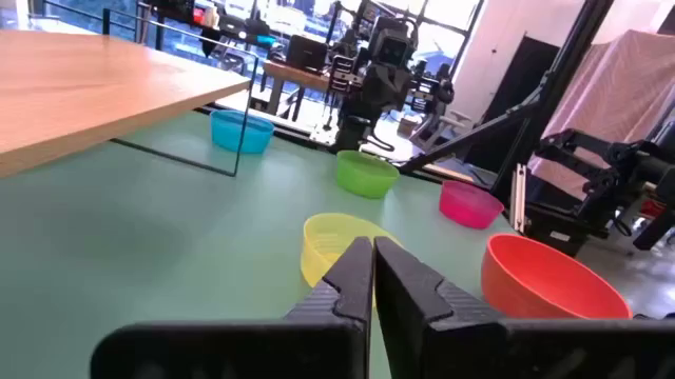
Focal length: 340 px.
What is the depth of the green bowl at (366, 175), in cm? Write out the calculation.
Actual size ≈ 10.1 cm
Opposite edges: (338, 166), (392, 184)
Size in the image = √((392 - 338)² + (184 - 166)²) = 57 px
Distance from the camera = focal length × actual size / size in the image = 340 × 10.1 / 57 = 60.2 cm
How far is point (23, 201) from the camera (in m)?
0.329
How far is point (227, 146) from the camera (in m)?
0.605
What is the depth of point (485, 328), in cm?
4.1
